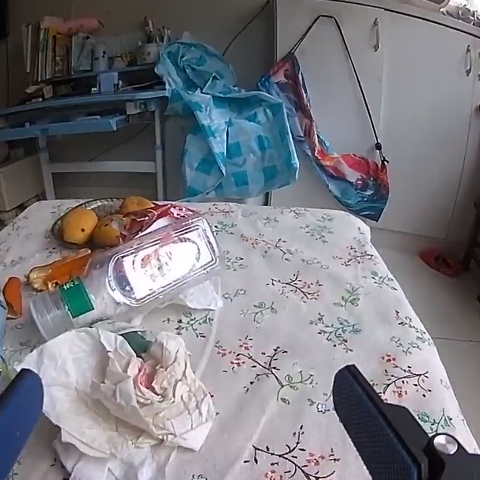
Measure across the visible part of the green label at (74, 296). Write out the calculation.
Physical span: about 3.0 cm
Endpoints: (67, 281), (84, 314)
Span in pixels = sqrt((84 - 67)^2 + (314 - 281)^2) = 37 px
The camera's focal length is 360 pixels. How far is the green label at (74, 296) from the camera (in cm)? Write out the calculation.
Depth = focal length * physical span / span in pixels = 360 * 3.0 / 37 = 29.2 cm
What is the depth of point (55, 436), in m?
0.208
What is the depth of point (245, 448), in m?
0.199
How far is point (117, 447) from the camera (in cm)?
19.0
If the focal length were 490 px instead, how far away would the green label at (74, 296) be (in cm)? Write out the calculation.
Depth = focal length * physical span / span in pixels = 490 * 3.0 / 37 = 39.7 cm
